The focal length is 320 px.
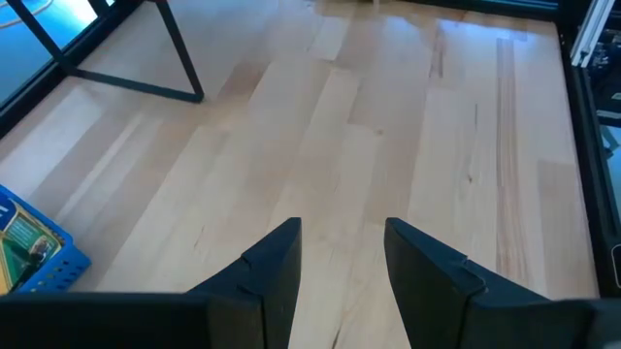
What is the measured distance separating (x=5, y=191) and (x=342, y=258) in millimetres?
333

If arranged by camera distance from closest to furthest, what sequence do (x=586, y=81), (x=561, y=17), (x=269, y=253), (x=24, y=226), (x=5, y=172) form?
(x=269, y=253)
(x=24, y=226)
(x=5, y=172)
(x=586, y=81)
(x=561, y=17)

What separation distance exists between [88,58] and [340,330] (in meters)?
0.542

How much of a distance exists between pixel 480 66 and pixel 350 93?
206mm

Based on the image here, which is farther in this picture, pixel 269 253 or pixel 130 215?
pixel 130 215

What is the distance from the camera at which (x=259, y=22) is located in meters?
0.534

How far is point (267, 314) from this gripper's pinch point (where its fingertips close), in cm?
5.4

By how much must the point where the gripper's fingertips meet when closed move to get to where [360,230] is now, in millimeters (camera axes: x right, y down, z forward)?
(40, 37, 226)

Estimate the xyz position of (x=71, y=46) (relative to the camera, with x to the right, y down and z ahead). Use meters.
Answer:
(-0.370, -0.201, 0.475)

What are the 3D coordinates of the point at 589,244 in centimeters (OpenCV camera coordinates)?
(28.7, 7.0, 32.3)

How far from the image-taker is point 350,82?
0.453 metres

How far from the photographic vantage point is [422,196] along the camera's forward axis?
35.5 cm

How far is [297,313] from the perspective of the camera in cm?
29.3

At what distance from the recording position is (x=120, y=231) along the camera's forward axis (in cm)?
33.9

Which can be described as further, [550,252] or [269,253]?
[550,252]

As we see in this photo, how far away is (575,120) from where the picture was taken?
0.410 m

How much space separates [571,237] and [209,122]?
1.451 feet

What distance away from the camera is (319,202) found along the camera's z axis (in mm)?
354

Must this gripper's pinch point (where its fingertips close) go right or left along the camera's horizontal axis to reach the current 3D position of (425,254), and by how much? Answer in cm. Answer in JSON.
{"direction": "right", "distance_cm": 1.7}

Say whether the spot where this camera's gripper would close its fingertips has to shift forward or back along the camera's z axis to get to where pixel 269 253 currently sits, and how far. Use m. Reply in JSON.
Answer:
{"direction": "back", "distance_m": 0.033}

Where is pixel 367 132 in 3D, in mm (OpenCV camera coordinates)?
(69, -58, 405)

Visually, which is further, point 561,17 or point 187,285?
point 561,17

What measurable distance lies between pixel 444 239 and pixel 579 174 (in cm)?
19.4

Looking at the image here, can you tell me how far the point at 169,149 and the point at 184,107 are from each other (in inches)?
2.88

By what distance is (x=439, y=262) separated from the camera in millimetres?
72

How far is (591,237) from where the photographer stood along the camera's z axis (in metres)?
0.327

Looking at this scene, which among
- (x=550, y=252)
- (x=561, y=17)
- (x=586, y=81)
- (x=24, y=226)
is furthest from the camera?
(x=561, y=17)
